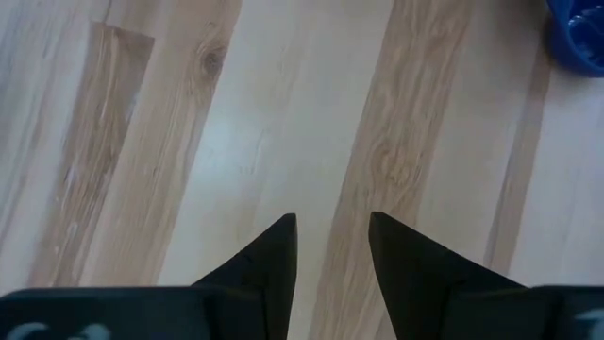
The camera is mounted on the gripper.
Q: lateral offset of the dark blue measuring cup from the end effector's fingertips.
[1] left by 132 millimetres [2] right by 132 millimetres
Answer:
2
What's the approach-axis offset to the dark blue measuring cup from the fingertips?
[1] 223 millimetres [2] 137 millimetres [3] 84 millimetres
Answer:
3
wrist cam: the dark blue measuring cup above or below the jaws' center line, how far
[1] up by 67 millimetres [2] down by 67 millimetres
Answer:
1
